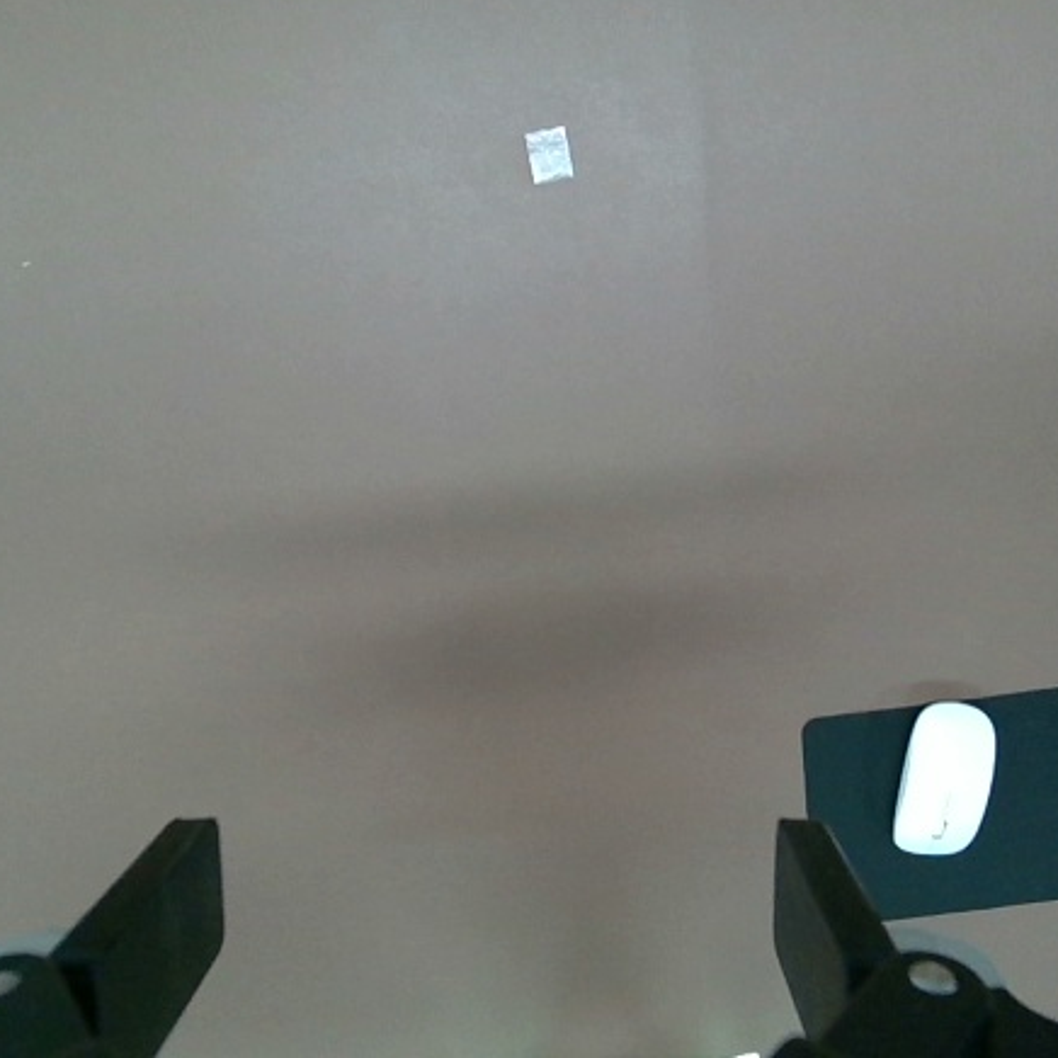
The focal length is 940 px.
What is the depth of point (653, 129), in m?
0.560
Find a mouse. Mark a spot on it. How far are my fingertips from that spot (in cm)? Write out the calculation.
Where the fingertips would meet: at (499, 841), depth ≈ 16.4 cm
Mouse: at (945, 780), depth ≈ 63.2 cm
Ahead = object depth - fingertip depth = 63.2 - 16.4 = 46.8 cm
Right of the fingertips ≈ 27.1 cm
Down from the fingertips ≈ 13.6 cm
Distance = √(ahead² + right² + down²) = √(46.8² + 27.1² + 13.6²) = 55.8 cm
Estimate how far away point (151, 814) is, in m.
0.644
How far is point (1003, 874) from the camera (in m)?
0.666
